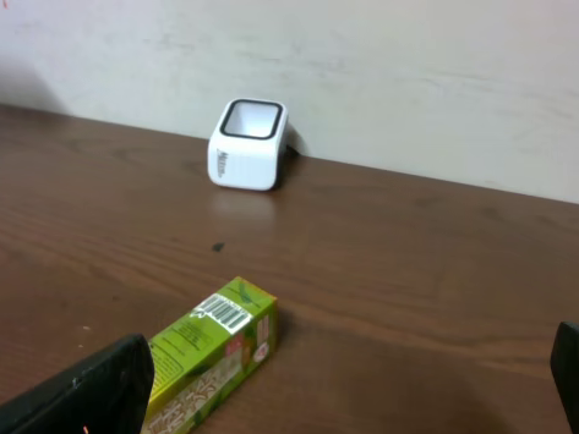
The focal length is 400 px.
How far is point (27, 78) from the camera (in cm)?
65.7
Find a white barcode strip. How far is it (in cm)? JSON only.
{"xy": [218, 307], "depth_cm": 24.8}
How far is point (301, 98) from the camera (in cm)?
56.9
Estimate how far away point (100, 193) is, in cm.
46.5
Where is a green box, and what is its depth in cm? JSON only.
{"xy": [213, 347], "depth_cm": 22.1}
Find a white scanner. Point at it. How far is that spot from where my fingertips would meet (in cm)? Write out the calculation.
Where the fingertips would meet: at (343, 364), depth ≈ 9.5 cm
White scanner: at (247, 136), depth ≈ 48.6 cm
Ahead = object depth - fingertip depth = 48.6 - 9.5 = 39.1 cm
Right of the fingertips ≈ -11.8 cm
Down from the fingertips ≈ -13.5 cm
Distance = √(ahead² + right² + down²) = √(39.1² + (-11.8)² + (-13.5)²) = 43.0 cm
